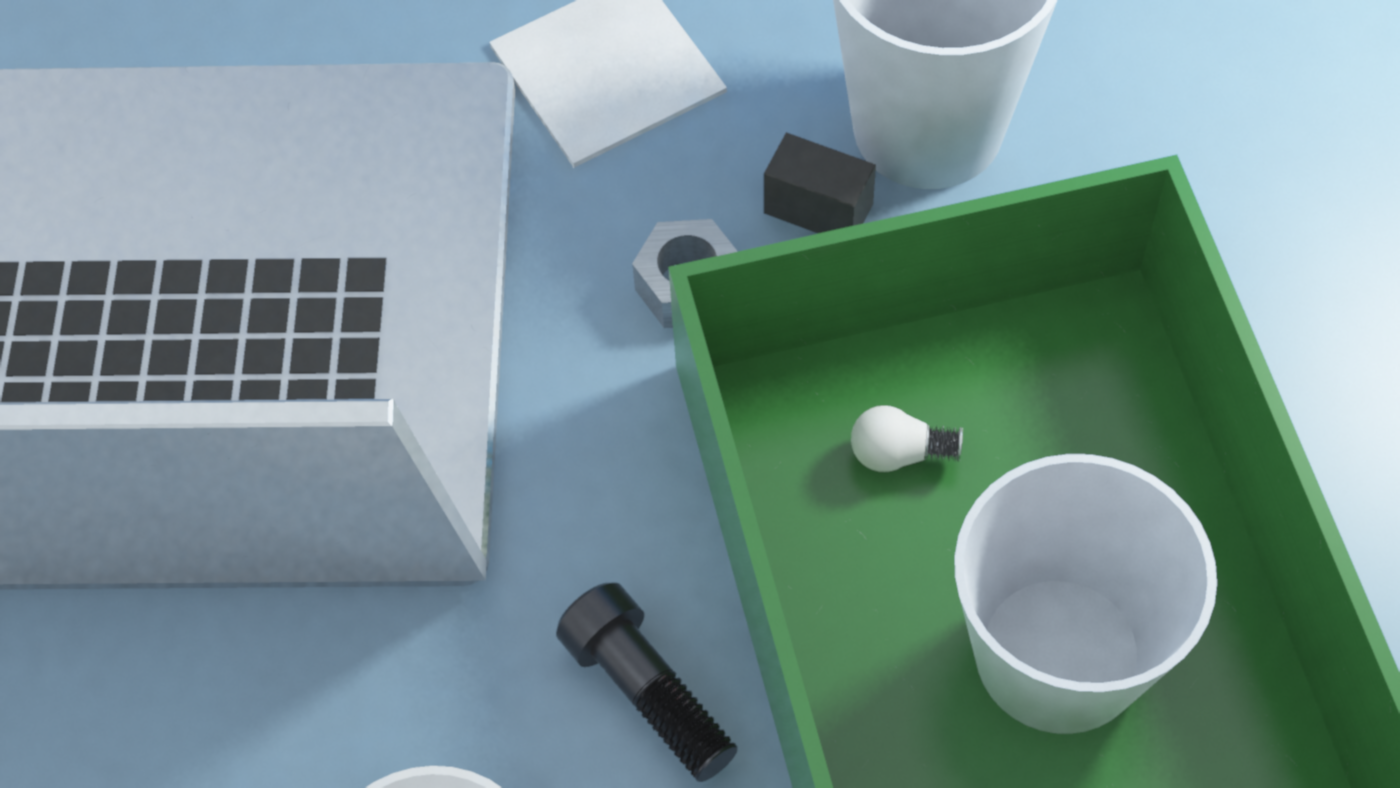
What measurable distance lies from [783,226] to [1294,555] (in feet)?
0.831

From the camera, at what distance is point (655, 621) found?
83.3 centimetres

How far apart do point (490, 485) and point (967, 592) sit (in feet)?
0.667

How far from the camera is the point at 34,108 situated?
943 mm

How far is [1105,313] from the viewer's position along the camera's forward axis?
0.890 metres

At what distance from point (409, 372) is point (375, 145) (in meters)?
0.113

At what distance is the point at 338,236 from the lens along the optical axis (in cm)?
90.7

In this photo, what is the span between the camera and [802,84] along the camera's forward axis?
95.3 centimetres

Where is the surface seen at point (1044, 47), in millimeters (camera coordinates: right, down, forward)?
(150, -151, 959)

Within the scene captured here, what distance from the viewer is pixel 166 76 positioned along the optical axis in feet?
3.116

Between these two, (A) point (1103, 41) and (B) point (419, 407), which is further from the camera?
(A) point (1103, 41)

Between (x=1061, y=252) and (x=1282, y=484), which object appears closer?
(x=1282, y=484)

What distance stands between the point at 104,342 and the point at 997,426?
0.359 meters

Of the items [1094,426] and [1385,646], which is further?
[1094,426]

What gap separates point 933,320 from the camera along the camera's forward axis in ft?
2.921

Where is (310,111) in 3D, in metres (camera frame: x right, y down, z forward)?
(-0.166, -0.121, 0.938)

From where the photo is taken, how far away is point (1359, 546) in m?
0.840
